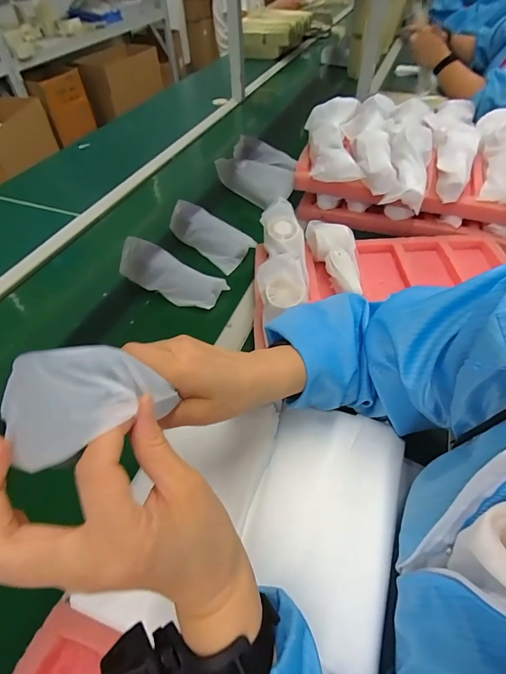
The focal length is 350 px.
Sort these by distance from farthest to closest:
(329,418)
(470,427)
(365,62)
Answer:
(365,62) → (329,418) → (470,427)

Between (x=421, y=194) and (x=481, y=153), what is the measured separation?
0.165 meters

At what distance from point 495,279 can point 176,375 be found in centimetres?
25.5

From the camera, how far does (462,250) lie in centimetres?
64.1

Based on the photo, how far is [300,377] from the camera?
1.075ft

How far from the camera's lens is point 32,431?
168 millimetres

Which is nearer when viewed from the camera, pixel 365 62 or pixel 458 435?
pixel 458 435

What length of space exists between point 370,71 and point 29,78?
5.619 ft

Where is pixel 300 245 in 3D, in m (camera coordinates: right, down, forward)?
(0.079, -0.150, 0.587)

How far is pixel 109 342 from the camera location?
554 mm

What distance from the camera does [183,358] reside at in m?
0.259

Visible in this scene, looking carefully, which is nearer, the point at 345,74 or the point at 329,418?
the point at 329,418

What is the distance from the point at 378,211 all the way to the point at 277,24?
4.352 feet

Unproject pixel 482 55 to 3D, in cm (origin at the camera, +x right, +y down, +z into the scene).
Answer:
(73.4, -89.5, 115.0)

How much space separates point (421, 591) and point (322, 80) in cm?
154.1

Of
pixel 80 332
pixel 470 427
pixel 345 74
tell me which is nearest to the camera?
pixel 470 427

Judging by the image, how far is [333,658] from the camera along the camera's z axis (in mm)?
268

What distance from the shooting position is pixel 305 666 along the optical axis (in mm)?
212

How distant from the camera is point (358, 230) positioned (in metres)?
0.713

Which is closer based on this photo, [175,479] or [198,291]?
[175,479]

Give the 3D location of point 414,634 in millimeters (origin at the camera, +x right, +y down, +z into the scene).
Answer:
(114, 211, 244)

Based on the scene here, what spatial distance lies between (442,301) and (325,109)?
636 millimetres

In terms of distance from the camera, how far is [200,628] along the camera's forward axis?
191mm
